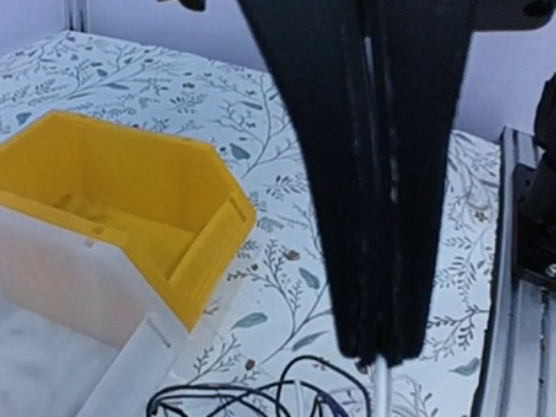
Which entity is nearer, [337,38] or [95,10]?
[337,38]

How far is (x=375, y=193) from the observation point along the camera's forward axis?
0.218 ft

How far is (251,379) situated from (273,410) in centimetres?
2.4

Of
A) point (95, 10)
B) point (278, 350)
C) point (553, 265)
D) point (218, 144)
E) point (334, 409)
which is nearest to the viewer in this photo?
point (334, 409)

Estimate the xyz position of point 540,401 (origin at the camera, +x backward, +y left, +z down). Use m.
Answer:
(-0.288, -0.181, 0.128)

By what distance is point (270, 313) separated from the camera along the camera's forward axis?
0.327 m

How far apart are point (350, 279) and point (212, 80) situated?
1.927 ft

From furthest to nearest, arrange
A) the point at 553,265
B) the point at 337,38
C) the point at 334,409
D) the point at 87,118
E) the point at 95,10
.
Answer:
the point at 95,10 > the point at 553,265 > the point at 87,118 > the point at 334,409 > the point at 337,38

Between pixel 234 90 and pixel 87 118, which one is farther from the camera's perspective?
pixel 234 90

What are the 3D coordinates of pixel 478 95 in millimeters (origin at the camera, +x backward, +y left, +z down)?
(-629, -275, -152)

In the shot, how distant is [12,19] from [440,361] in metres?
0.756

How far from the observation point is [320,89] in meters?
0.065

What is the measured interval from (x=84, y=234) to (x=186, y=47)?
1.887 feet

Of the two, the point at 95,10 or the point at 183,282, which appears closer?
the point at 183,282

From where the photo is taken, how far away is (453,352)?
31.7cm

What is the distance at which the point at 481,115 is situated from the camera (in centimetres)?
64.1

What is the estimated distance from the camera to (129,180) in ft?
1.206

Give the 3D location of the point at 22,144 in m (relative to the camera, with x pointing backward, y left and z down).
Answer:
(-0.324, 0.185, -0.047)

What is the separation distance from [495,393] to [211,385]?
18.5cm

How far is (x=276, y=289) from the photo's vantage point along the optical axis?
345 millimetres

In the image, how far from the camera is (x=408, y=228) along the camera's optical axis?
0.219ft

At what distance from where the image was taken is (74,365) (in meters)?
0.267

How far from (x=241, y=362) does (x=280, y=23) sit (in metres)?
0.258
